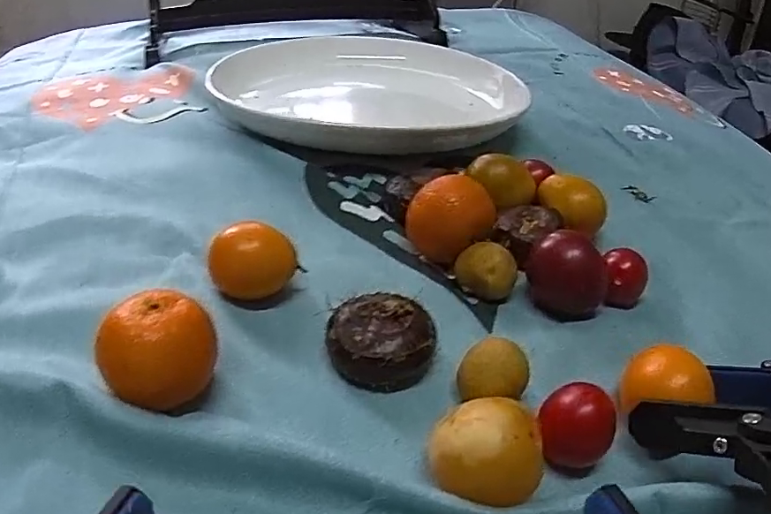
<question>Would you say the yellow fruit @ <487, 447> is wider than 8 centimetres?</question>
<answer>no</answer>
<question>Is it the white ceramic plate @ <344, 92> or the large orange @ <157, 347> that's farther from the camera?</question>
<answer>the white ceramic plate</answer>
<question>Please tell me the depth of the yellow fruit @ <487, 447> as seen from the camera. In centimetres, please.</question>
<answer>about 15.4 centimetres</answer>
